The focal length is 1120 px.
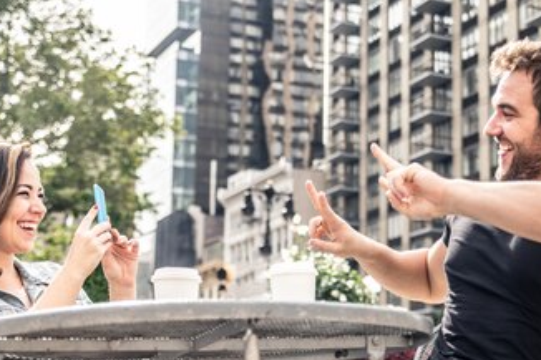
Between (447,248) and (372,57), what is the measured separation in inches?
2720

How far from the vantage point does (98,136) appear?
95.1 ft

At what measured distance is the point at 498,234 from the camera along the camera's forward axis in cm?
248

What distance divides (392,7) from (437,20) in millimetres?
6155

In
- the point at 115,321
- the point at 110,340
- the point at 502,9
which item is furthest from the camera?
the point at 502,9

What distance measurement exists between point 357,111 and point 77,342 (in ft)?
230

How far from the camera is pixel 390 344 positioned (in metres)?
2.08

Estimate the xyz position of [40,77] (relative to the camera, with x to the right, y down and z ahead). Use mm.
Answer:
(-5721, -2561, 28479)

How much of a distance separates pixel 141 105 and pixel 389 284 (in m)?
27.5

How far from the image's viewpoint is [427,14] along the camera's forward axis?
64.8 m

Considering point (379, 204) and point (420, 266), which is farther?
point (379, 204)

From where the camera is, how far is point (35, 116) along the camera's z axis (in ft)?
91.0

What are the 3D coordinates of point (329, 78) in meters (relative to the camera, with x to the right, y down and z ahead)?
(3.88, -6.64, 73.81)

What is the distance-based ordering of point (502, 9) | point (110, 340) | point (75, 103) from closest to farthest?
1. point (110, 340)
2. point (75, 103)
3. point (502, 9)

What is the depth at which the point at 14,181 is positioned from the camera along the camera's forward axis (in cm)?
285

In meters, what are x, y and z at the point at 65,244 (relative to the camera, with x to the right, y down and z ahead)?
(-5.29, 1.68, 29.36)

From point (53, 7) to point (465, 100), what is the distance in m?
35.5

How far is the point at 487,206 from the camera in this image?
2071mm

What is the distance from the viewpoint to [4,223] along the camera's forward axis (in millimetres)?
2826

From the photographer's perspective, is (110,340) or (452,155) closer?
(110,340)

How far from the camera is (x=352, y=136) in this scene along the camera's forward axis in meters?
71.6

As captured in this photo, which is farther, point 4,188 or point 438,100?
point 438,100

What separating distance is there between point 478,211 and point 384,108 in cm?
6670
